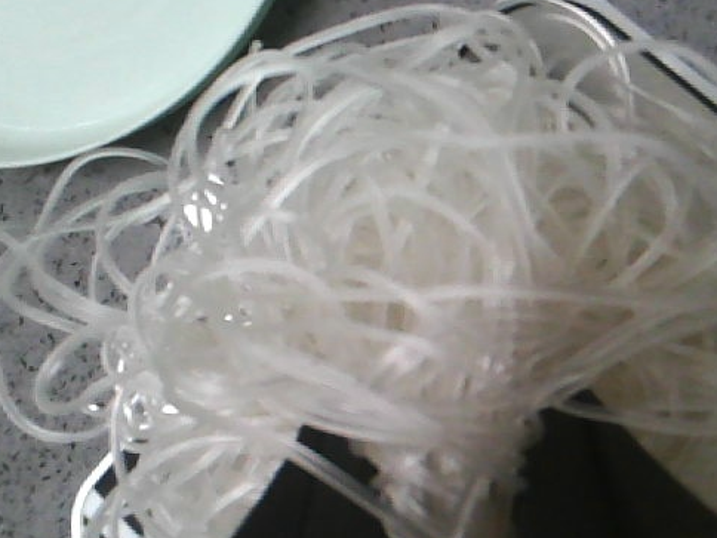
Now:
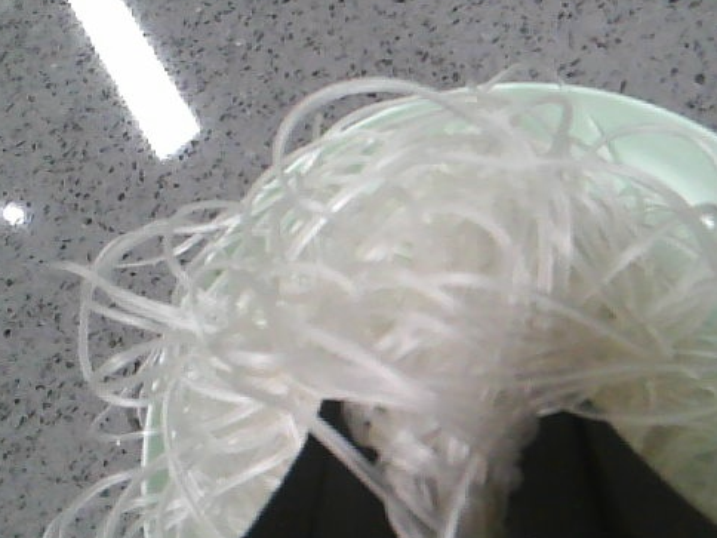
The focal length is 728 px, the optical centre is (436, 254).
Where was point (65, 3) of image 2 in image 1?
out of view
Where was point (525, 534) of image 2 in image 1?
on the gripper
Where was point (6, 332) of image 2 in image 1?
out of view
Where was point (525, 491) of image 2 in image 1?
on the gripper
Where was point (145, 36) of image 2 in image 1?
out of view
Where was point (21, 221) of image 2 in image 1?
out of view
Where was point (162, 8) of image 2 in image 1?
out of view
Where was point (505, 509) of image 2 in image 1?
on the gripper
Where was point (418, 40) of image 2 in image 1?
out of view
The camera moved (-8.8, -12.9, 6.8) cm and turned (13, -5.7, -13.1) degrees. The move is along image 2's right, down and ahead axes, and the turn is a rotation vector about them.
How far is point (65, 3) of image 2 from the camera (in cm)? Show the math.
Match in image 1: out of view, so can't triangulate
Estimated depth ≈ 27.4 cm
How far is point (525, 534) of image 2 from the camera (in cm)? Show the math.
Match in image 1: it moves with the camera, so can't triangulate
Estimated depth ≈ 8.5 cm
